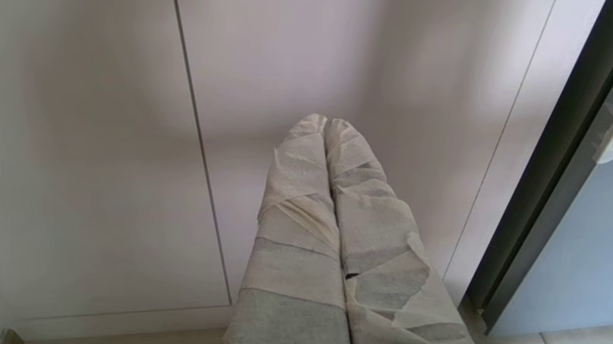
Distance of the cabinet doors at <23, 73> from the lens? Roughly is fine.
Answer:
60 cm
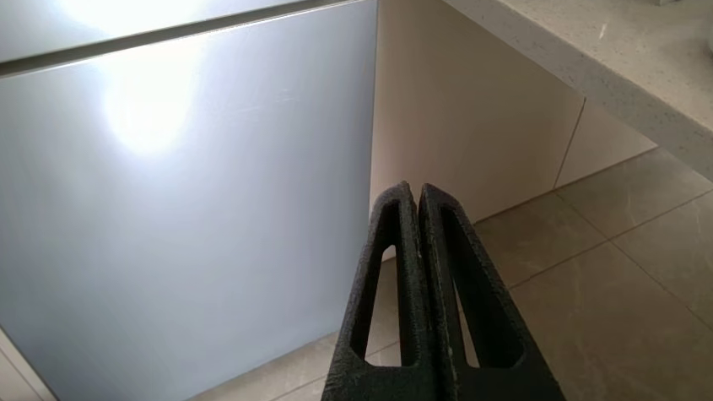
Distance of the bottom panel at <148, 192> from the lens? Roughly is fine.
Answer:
77 cm
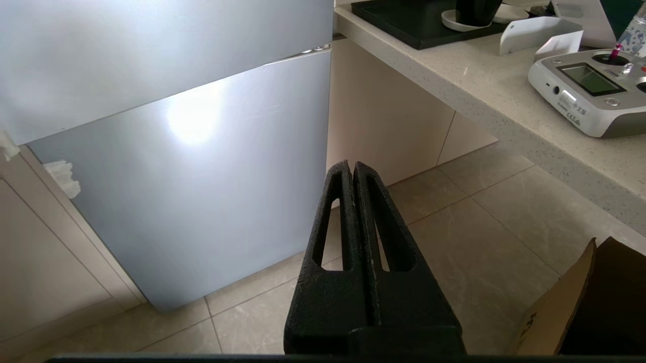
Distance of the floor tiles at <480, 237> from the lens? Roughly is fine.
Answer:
133 cm
